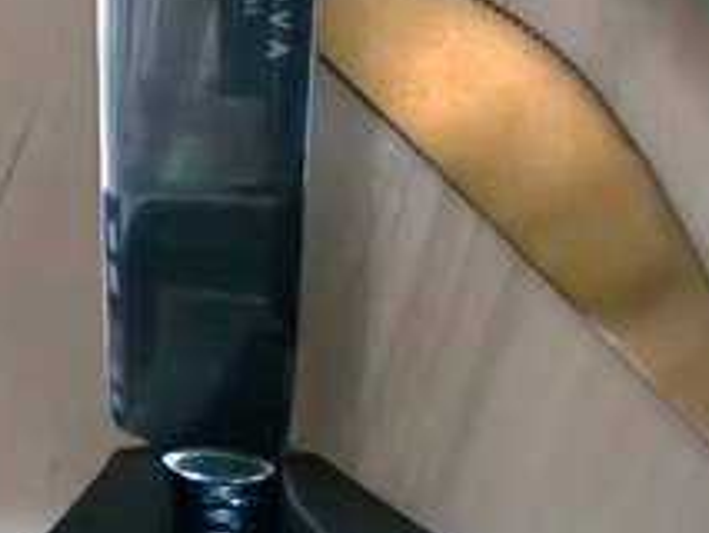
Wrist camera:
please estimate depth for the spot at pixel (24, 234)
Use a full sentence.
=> The camera is separated from the spot at pixel (24, 234) by 8.9 centimetres.
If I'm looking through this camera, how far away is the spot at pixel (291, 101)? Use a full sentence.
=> The photo places the spot at pixel (291, 101) at a depth of 8.8 centimetres.
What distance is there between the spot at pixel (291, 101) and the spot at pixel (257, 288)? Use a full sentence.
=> As the crow flies, the spot at pixel (291, 101) to the spot at pixel (257, 288) is 1.6 centimetres.
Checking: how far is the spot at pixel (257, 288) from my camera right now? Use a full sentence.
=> The camera depth at the spot at pixel (257, 288) is 9.1 centimetres.
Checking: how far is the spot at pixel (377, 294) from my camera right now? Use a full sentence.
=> The range from the camera to the spot at pixel (377, 294) is 9.7 centimetres.
